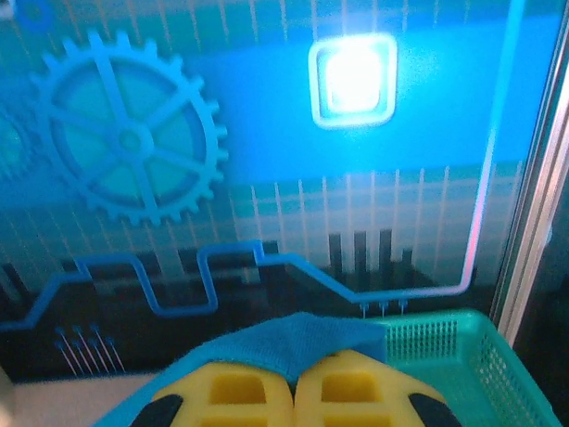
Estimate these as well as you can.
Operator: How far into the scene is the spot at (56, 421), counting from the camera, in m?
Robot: 0.686
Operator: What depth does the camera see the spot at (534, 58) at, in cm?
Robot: 46.7
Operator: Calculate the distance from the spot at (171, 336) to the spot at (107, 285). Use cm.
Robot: 16.5
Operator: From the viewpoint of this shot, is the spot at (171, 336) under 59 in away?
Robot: Yes
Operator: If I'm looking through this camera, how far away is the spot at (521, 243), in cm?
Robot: 57.6
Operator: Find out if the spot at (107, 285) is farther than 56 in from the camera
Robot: No
